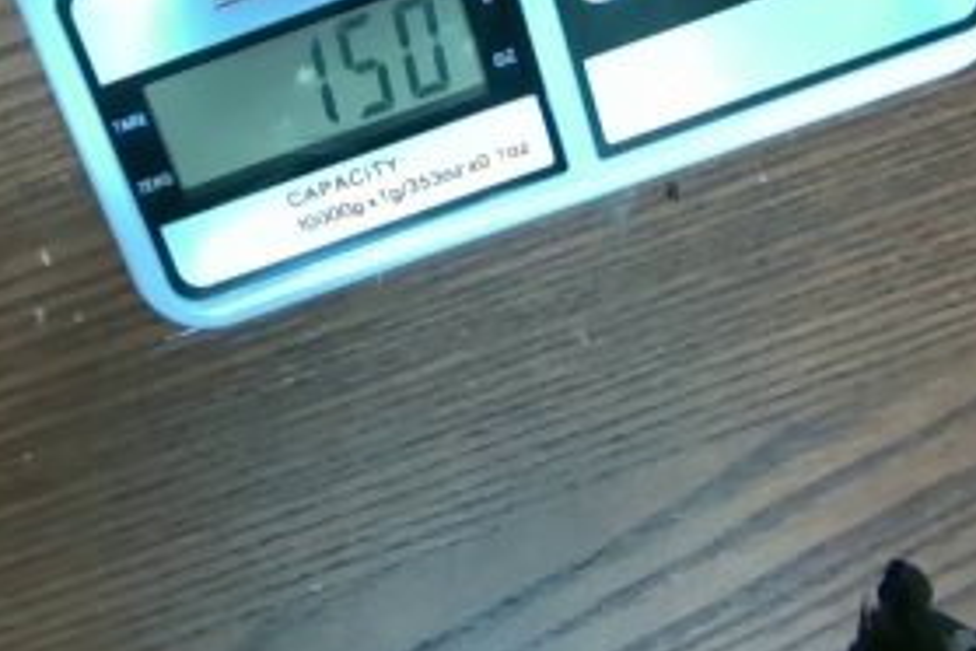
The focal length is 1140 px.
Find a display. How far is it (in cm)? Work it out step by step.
Location: (372, 64)
Edges: (165, 139), (471, 31)
Size in pixels = sqrt((471 - 165)^2 + (139 - 31)^2) = 324 px
Physical size: about 5.2 cm
Distance = focal length * physical size / size in pixels = 1140 * 5.2 / 324 = 18.3 cm
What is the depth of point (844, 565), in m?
0.22
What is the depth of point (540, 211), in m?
0.19
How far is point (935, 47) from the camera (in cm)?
18.5
